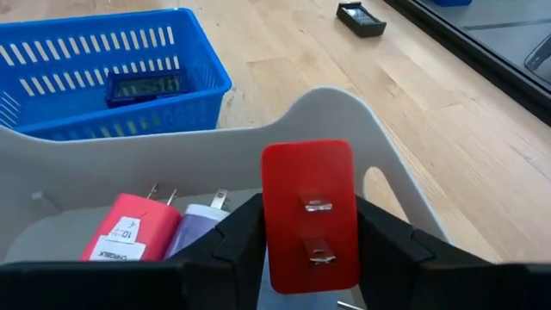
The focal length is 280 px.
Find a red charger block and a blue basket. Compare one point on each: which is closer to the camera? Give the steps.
Red charger block: at (133, 237), depth ≈ 12.8 cm
Blue basket: at (62, 52), depth ≈ 20.1 cm
Depths: 12.8 < 20.1
Closer to the camera: red charger block
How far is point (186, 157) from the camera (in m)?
0.155
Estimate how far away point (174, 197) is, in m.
0.174
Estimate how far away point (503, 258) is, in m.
0.174
